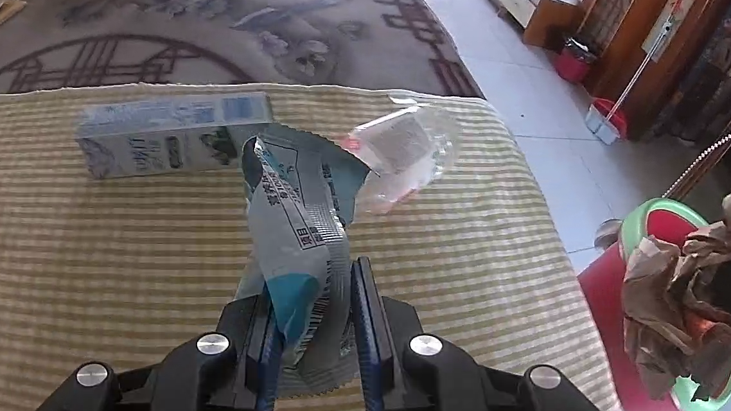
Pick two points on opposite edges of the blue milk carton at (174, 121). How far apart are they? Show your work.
Real size ≈ 5.8 cm
Edge pixels: (172, 95), (179, 171)
Size in the image = √((179 − 172)² + (171 − 95)²) = 76 px
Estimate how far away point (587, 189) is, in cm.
146.1
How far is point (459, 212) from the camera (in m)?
0.32
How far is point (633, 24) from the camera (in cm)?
159.6
